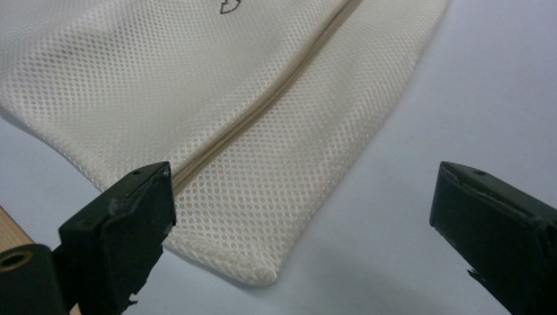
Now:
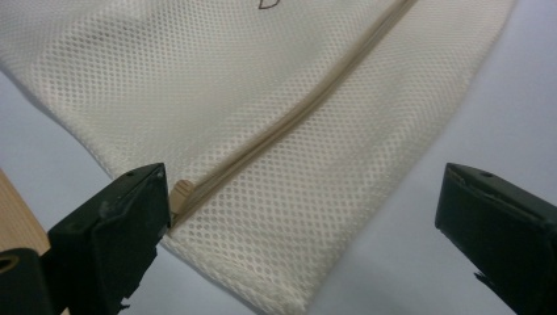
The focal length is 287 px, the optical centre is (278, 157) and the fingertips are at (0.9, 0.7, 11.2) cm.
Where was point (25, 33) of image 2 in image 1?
out of view
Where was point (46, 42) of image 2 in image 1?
[16, 60]
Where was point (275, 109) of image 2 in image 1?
[240, 102]
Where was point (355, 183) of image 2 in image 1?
[316, 160]
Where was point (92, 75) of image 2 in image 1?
[65, 87]
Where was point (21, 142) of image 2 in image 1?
out of view
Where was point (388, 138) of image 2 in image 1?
[344, 118]
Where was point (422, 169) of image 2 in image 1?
[377, 143]
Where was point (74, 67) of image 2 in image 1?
[46, 81]
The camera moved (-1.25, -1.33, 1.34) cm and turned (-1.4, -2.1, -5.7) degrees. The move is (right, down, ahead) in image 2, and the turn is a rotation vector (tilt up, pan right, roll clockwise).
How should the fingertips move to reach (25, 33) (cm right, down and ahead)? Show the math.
In image 1: out of view, so can't triangulate
Depth by eye ~ 20.4 cm
Right of the camera = (x - centre x) * depth / focal length = (25 - 278) * 20.4 / 287 = -18.0 cm
Down from the camera = (y - centre y) * depth / focal length = (33 - 157) * 20.4 / 287 = -8.8 cm
From the fingertips = (right, down, depth) - fingertips = (-18.0, -8.8, 20.4) - (0.9, 0.7, 11.2) = (-18.9, -9.5, 9.2) cm
If I closed now, would that point be between the fingertips? no
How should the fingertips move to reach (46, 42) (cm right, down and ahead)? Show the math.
In image 1: (16, 60)
Lens distortion: small
Corrected for the turn = (16, 60) rotated by (1.4, 2.1, 5.7) degrees = (43, 31)
Parallax in y = 31 - 42 = -11 px
Pixels from centre = 31 - 157 = -126 px
Depth = (focal length * move down - pixels from centre * move ahead) / parallax = (287 * (-1.33) - (-126) * 1.34) / (-11) = (-381.71 - (-168.84)) / (-11) = -212.87 / (-11) = 19.4 cm
Right of the camera ~ -15.8 cm
Down from the camera ~ -7.9 cm
From the fingertips = (right, down, depth) - fingertips = (-15.8, -7.9, 19.4) - (0.9, 0.7, 11.2) = (-16.7, -8.6, 8.2) cm
If I closed now, would that point be between the fingertips? no
